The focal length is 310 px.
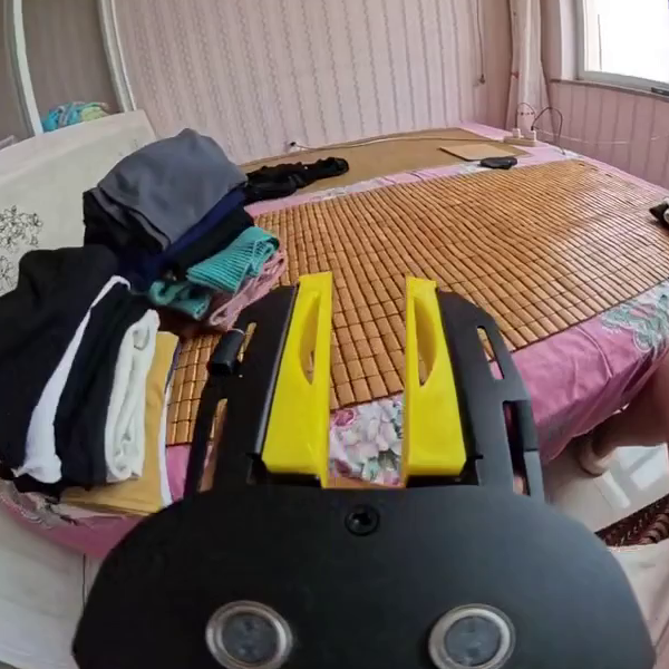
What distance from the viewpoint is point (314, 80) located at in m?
1.72

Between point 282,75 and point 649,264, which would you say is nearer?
point 649,264

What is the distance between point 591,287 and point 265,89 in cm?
223.3

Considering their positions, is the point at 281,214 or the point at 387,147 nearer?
the point at 281,214

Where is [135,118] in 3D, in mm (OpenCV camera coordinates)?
(-1355, -1296, 1493)

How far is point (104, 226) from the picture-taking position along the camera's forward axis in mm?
532

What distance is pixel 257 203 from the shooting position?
4.324ft

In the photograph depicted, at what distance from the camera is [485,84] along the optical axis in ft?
5.92

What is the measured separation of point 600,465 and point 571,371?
64.2cm

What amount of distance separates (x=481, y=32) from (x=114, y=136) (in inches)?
108.10

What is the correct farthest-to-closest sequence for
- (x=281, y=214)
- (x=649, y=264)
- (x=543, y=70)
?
(x=543, y=70), (x=281, y=214), (x=649, y=264)

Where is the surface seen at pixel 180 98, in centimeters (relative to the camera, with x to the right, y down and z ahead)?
(-112.5, -152.2, 160.5)

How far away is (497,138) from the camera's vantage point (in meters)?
1.54

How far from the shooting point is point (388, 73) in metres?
1.73

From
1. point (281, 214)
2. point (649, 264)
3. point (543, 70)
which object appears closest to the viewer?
point (649, 264)

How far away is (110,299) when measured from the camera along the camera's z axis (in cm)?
45.1

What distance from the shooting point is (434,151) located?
149.6 cm

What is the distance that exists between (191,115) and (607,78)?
309.7 cm

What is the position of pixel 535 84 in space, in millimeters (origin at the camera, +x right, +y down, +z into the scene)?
(1566, -1924, 1590)

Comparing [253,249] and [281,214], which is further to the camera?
[281,214]

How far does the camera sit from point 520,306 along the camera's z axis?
1.859ft

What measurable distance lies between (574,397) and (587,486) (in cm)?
66.0

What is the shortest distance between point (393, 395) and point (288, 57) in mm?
2266
